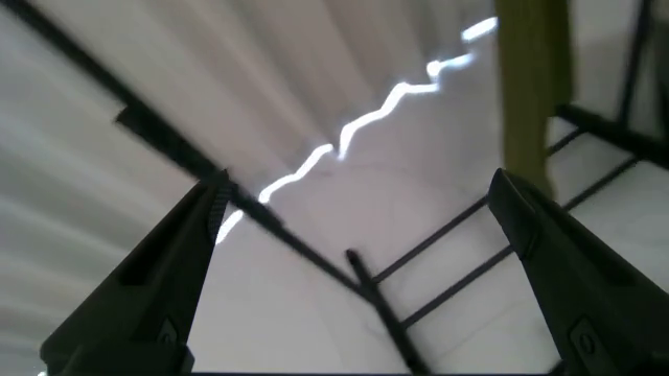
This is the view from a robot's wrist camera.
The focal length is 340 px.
Q: Give me the range from the camera to the spot at (50, 262).
A: The depth of the spot at (50, 262) is 1051 millimetres.
Q: Tell me the distance from the camera to the spot at (653, 112).
A: The z-distance from the camera to the spot at (653, 112) is 777 millimetres.
Q: Tell me the distance from the camera to the spot at (317, 78).
A: From where the picture was taken, the spot at (317, 78) is about 1119 millimetres away.
Q: Of the spot at (281, 128) and the spot at (339, 324), which is a longer way from the camera?
A: Of the spot at (281, 128) and the spot at (339, 324), the one farther from the camera is the spot at (281, 128).
Q: quick q: the spot at (419, 114) farther from cam than the spot at (473, 173)? Answer yes or no.
A: Yes.
